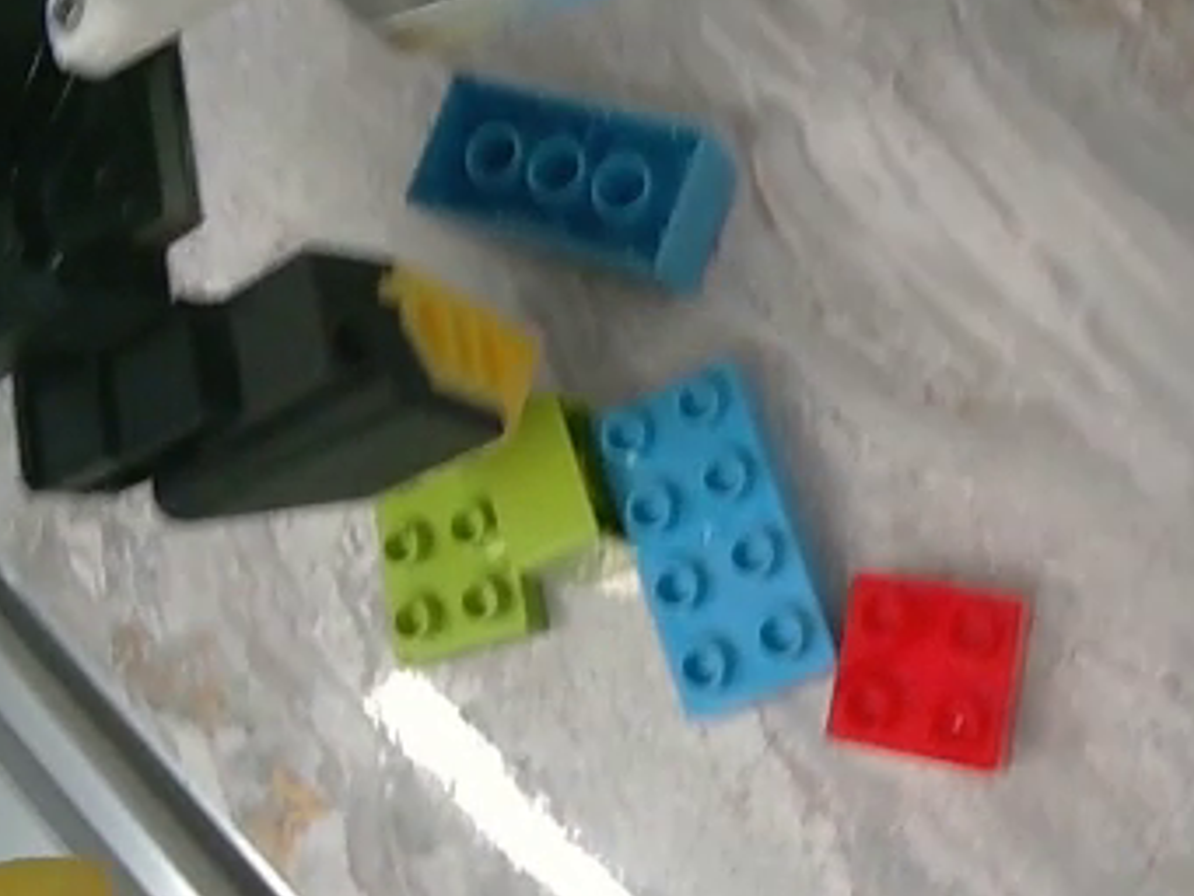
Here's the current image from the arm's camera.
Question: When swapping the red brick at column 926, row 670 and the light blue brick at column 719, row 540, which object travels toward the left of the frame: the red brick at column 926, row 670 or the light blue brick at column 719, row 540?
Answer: the red brick

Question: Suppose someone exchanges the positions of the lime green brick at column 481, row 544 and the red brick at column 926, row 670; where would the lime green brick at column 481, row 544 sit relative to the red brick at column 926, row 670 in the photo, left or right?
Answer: right

